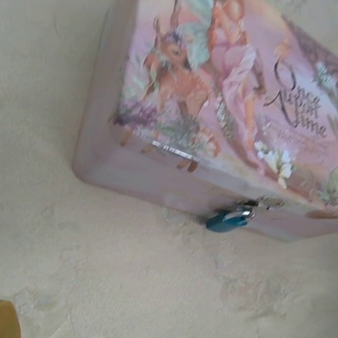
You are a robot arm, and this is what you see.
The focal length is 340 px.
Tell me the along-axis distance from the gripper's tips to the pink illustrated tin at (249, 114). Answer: 0.163 metres
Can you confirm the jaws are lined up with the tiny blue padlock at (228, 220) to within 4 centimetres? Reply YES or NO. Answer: NO
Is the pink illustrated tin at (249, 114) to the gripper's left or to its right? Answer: Right
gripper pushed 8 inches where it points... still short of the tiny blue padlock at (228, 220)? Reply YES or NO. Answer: NO
